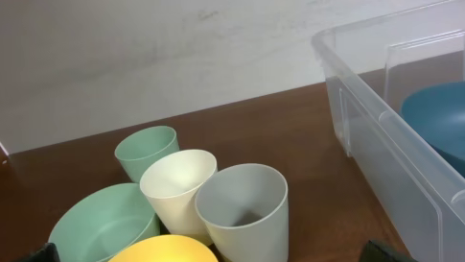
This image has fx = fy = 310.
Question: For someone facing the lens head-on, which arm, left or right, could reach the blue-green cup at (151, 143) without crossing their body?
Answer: right

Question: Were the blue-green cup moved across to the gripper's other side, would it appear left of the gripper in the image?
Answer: no

